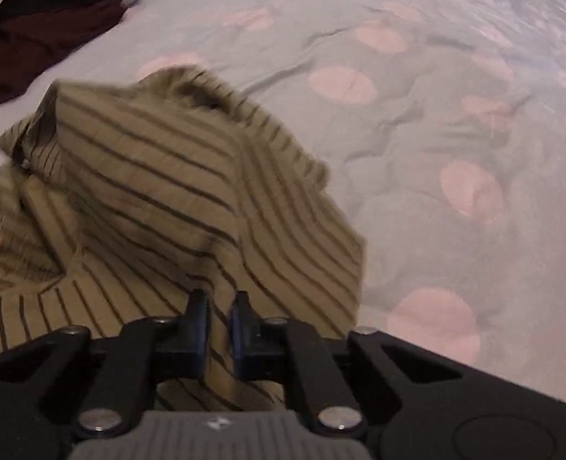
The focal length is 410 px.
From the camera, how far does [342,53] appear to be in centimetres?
45.2

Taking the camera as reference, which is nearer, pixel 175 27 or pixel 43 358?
pixel 43 358

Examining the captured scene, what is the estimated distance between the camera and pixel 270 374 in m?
0.095

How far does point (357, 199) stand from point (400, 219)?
0.038 meters

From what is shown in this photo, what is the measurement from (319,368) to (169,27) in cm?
48.5

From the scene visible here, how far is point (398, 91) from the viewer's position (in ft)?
1.373

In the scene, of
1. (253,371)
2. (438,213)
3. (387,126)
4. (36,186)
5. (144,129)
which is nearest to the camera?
(253,371)

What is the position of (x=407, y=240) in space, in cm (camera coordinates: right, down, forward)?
(9.5, 0.9, 30.1)

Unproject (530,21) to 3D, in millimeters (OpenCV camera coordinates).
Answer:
(563, -435, 689)

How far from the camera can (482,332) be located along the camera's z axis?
0.263 m

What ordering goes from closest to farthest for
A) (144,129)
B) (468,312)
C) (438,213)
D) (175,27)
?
1. (144,129)
2. (468,312)
3. (438,213)
4. (175,27)

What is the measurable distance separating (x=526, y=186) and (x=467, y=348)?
199mm

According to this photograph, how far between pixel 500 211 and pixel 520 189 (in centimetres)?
5.1

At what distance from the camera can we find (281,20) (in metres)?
0.485

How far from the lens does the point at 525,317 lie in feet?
0.897

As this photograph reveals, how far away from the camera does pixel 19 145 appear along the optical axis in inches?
9.47

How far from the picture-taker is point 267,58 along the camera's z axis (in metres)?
0.421

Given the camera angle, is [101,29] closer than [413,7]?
Yes

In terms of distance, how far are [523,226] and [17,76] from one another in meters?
0.528

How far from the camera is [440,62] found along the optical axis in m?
0.479

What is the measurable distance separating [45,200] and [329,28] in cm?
43.2

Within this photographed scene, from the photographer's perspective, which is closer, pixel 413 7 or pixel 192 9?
pixel 192 9

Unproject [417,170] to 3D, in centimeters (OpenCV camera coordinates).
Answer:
(12.0, -5.1, 34.7)
